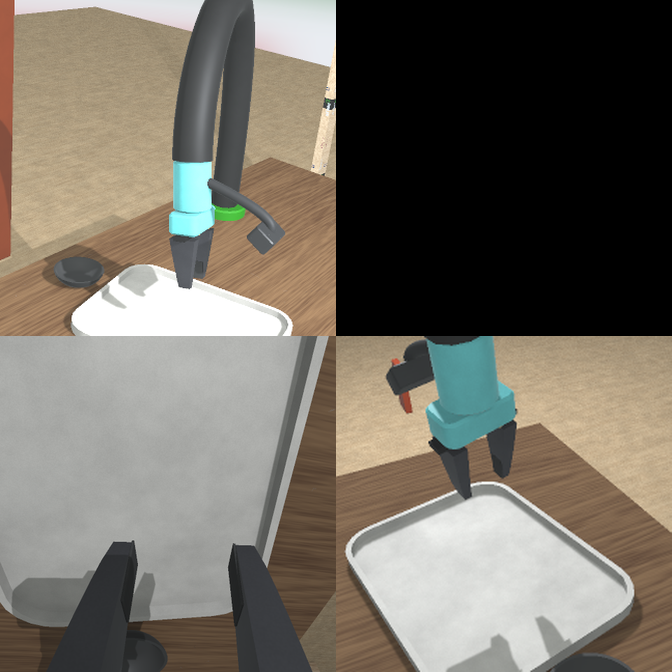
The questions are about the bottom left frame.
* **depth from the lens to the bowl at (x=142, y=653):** 319 mm
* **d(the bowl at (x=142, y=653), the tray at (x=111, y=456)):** 231 mm
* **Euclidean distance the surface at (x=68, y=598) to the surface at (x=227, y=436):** 196 mm
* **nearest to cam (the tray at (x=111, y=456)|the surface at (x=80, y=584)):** The tray at (x=111, y=456)
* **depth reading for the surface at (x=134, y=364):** 164 mm
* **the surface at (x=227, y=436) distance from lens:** 191 mm
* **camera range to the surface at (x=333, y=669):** 1769 mm
